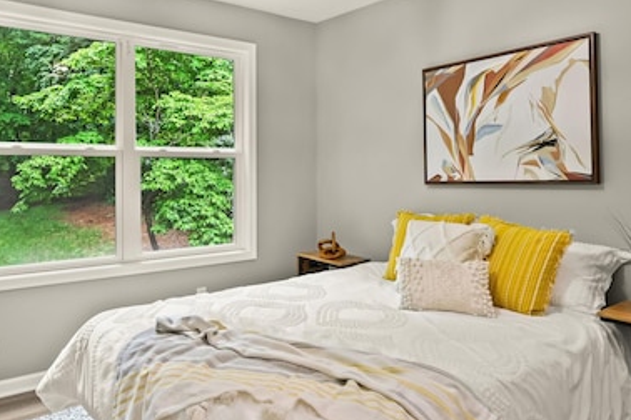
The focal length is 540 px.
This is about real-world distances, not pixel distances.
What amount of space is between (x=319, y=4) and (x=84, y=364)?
9.83ft

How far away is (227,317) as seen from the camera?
8.31 feet

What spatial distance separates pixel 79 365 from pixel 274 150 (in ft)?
7.80

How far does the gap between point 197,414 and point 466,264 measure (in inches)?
66.2

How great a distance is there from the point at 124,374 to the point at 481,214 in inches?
92.8

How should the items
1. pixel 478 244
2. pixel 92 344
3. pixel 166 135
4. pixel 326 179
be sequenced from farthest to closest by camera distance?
pixel 326 179, pixel 166 135, pixel 478 244, pixel 92 344

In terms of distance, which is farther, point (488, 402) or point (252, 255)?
point (252, 255)

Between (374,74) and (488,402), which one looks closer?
(488,402)

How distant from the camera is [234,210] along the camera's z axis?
4.22m

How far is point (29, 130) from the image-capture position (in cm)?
313

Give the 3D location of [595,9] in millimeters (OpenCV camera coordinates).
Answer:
(1451, -1059, 2925)

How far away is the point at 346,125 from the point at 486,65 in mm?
1252

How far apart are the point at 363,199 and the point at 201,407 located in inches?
109

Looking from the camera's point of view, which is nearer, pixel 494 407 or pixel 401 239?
pixel 494 407

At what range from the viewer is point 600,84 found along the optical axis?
116 inches

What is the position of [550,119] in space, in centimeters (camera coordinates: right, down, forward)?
(128, -51, 310)

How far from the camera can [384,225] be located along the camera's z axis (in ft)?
13.3

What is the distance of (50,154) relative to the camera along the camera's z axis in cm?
322

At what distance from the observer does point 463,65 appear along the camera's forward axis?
3.48 metres

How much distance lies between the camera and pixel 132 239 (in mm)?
3575

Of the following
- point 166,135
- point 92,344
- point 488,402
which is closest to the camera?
point 488,402

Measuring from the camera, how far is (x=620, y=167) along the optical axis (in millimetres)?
2899

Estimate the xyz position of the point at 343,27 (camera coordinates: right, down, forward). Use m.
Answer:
(0.21, -1.47, 4.28)
